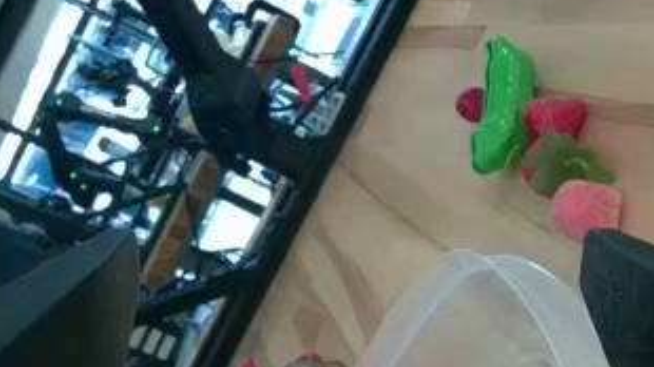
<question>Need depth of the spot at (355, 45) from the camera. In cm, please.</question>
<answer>79.6</answer>
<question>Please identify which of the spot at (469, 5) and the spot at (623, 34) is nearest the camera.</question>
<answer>spot at (623, 34)</answer>
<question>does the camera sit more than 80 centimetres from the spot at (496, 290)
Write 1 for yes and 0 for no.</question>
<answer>0</answer>
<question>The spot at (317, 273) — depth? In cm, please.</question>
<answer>64.9</answer>
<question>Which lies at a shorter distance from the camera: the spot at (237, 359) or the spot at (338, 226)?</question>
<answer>spot at (338, 226)</answer>
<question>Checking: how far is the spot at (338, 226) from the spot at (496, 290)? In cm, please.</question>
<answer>33.4</answer>
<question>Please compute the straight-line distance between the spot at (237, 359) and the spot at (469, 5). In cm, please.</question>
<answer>44.1</answer>
